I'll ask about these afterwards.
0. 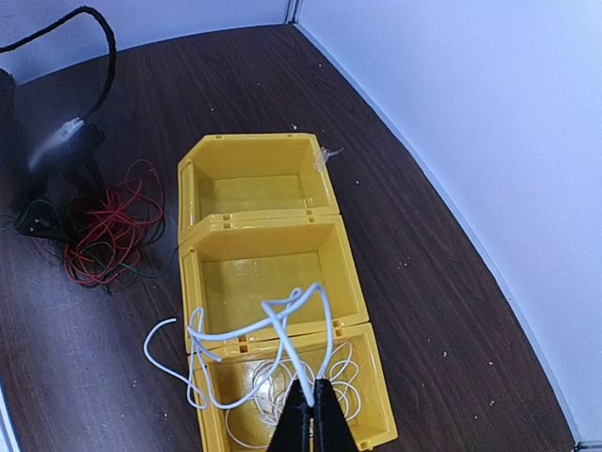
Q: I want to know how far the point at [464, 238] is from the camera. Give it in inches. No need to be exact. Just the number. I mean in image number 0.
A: 19
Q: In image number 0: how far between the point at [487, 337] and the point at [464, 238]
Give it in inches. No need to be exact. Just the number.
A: 6
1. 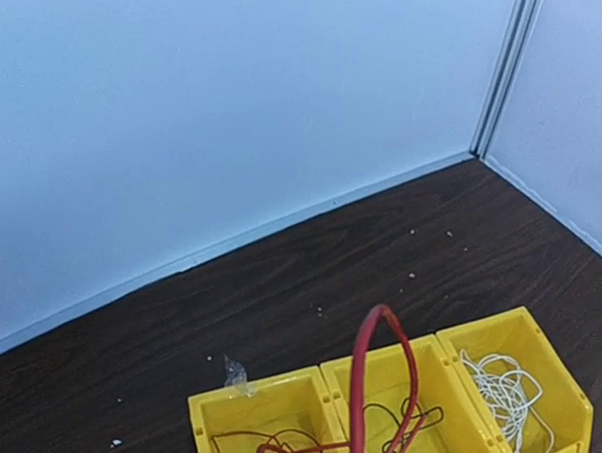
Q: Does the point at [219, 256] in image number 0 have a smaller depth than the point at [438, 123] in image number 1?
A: Yes
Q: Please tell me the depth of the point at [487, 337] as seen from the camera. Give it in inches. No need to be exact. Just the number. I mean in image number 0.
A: 16
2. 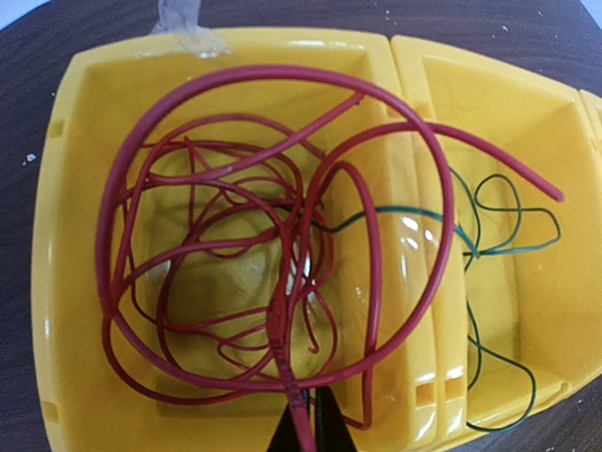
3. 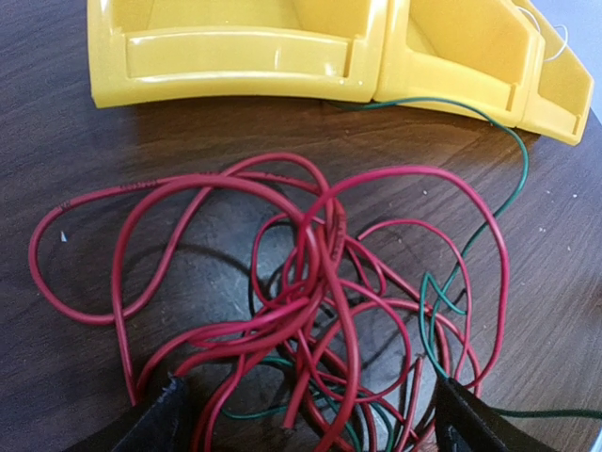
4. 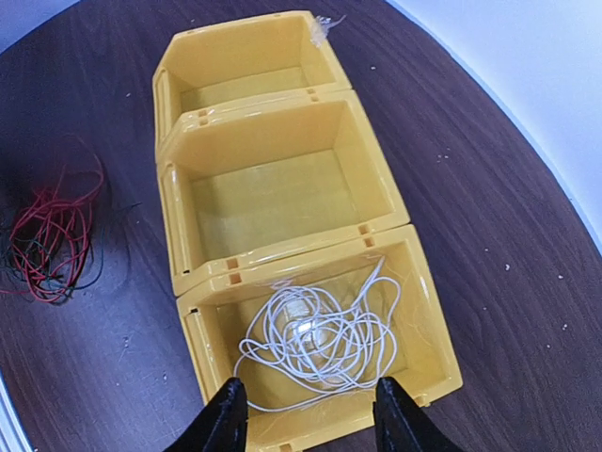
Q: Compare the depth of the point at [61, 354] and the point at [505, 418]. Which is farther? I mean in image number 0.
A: point at [505, 418]
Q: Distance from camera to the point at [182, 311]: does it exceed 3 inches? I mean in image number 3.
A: Yes
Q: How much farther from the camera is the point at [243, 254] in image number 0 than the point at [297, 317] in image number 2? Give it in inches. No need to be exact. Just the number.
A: 8
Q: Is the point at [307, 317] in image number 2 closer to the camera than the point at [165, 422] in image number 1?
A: Yes
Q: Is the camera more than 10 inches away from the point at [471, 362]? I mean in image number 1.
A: Yes
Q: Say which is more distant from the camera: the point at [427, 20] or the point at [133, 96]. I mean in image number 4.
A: point at [427, 20]
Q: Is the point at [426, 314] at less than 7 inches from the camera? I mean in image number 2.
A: Yes
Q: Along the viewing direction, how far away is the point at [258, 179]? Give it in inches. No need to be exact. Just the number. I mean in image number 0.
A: 17
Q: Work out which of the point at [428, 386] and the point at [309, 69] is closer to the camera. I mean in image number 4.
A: point at [428, 386]
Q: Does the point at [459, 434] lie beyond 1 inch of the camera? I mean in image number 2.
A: Yes
